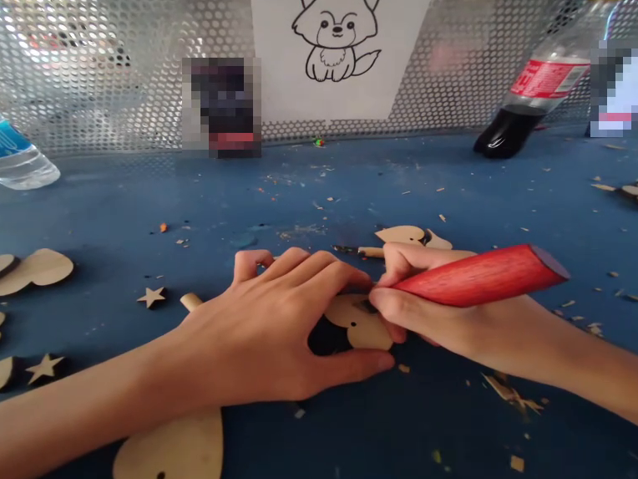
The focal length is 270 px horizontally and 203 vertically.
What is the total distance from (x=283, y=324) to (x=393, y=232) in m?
0.18

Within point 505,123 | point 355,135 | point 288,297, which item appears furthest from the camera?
point 355,135

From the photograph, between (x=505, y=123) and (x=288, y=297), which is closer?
(x=288, y=297)

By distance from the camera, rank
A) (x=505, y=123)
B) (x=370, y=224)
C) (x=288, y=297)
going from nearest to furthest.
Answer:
(x=288, y=297)
(x=370, y=224)
(x=505, y=123)

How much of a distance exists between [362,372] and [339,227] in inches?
6.61

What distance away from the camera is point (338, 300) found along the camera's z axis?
0.22 m

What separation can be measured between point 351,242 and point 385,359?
0.13 m

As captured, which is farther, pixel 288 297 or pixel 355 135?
pixel 355 135

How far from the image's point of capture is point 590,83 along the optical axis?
48.3cm

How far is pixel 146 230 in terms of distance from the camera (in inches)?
10.94

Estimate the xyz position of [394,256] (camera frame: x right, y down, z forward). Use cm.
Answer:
(5.0, 1.4, 18.6)

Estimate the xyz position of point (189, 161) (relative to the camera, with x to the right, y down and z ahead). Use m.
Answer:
(-0.204, -0.163, 0.387)

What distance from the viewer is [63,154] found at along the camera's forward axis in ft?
1.27

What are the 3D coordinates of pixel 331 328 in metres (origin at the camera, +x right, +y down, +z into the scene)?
(0.008, 0.085, 0.208)

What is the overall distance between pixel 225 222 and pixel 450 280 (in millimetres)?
231

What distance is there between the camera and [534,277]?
125 mm

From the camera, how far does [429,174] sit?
1.240 ft

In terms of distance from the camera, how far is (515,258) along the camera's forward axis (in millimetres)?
127

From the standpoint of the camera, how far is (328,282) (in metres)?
0.18

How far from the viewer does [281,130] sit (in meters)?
0.41

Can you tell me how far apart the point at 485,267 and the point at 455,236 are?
6.70 inches

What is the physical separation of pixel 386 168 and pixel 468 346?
317 mm

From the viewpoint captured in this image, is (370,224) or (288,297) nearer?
(288,297)
